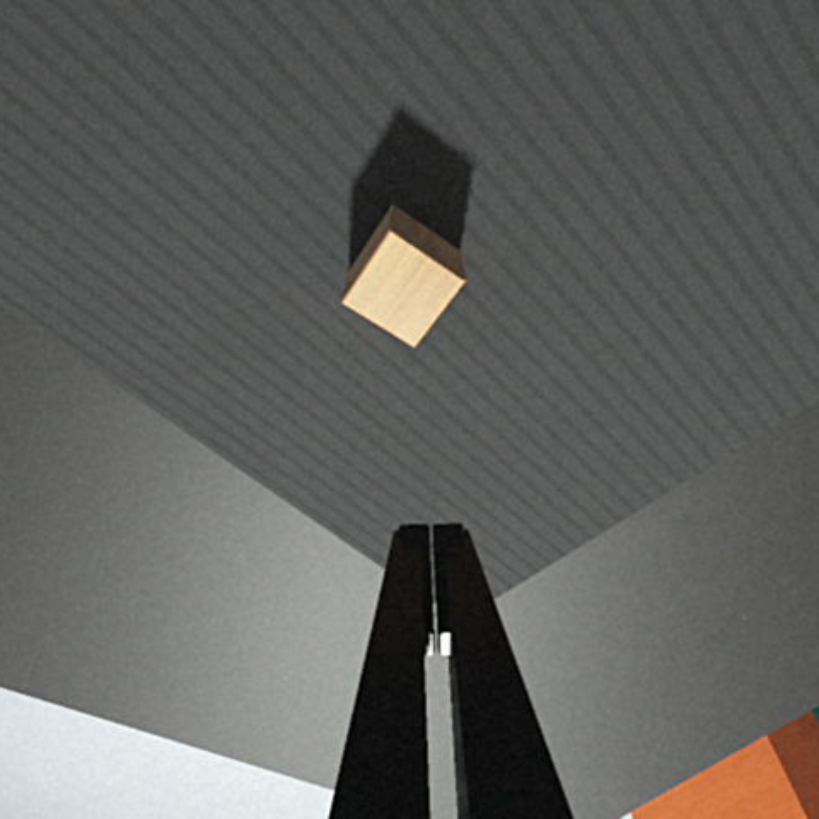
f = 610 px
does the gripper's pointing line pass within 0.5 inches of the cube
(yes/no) no
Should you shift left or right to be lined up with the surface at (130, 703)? left
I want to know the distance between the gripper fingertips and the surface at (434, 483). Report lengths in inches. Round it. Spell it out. six inches
